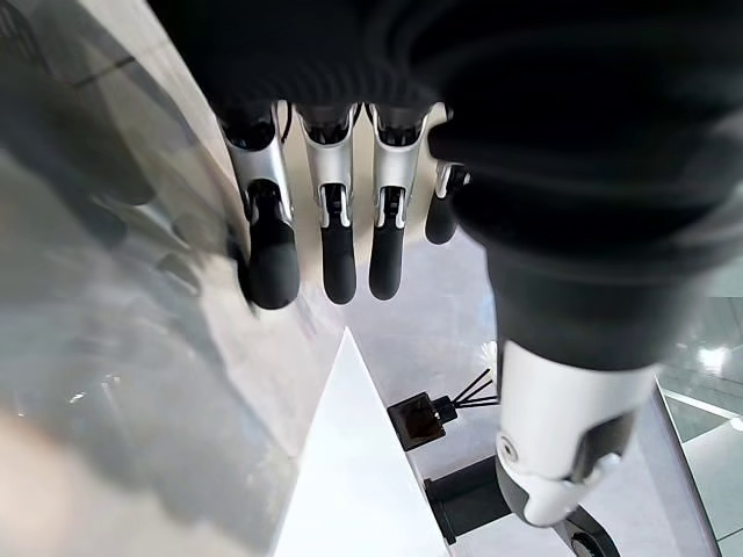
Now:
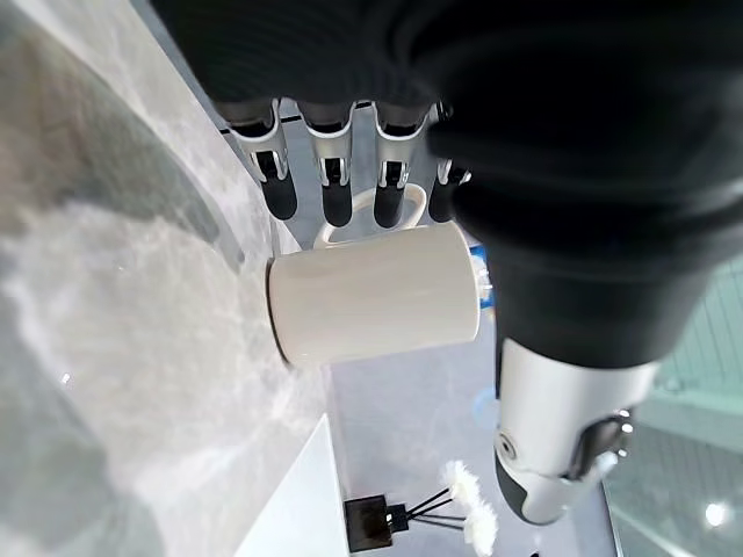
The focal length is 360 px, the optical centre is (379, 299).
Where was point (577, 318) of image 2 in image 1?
on the gripper
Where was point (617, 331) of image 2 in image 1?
on the gripper
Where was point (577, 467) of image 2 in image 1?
on the gripper
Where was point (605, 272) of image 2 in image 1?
on the gripper
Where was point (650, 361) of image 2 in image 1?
on the gripper
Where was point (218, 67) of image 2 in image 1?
on the gripper
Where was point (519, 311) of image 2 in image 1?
on the gripper
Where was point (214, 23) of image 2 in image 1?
on the gripper
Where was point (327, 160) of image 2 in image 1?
on the gripper
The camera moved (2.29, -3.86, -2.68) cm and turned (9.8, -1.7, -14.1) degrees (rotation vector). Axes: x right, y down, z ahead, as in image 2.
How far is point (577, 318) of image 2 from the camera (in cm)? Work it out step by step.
Match in image 1: it moves with the camera, so can't triangulate
Depth ≈ 6.1 cm
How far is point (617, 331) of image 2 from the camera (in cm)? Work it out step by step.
Match in image 1: it moves with the camera, so can't triangulate
Depth ≈ 6.0 cm
